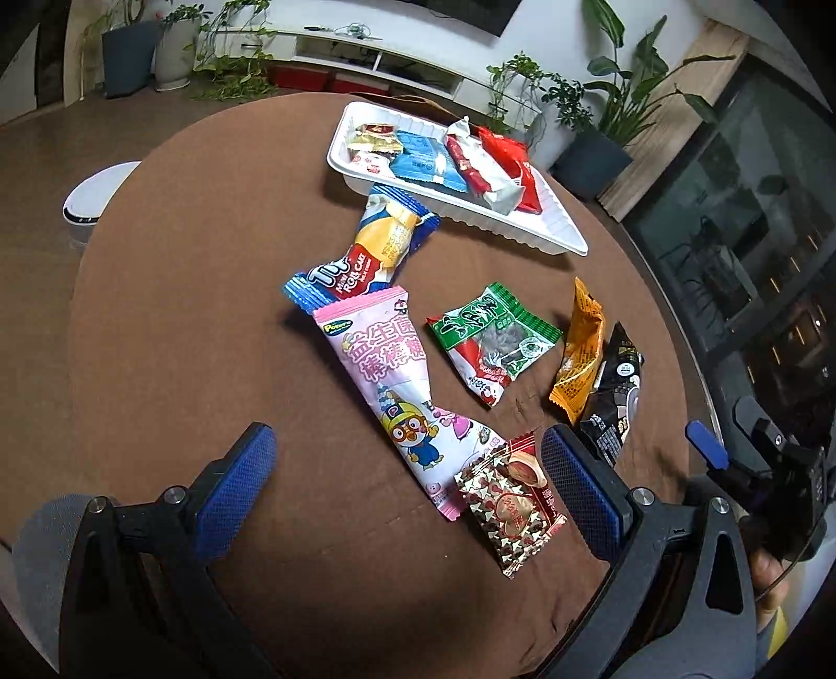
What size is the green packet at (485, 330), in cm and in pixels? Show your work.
Real size ≈ 6.5 cm
Edges: (462, 306), (525, 370)
Size in pixels = √((525 - 462)² + (370 - 306)²) = 90 px
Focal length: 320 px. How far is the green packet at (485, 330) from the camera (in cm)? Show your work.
Depth = focal length · real size / size in pixels = 320 · 6.5 / 90 = 23.1 cm
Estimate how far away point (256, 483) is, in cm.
9.2
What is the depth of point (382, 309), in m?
0.177
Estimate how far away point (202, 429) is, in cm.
13.7
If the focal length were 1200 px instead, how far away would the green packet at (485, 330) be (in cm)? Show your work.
Depth = focal length · real size / size in pixels = 1200 · 6.5 / 90 = 86.7 cm
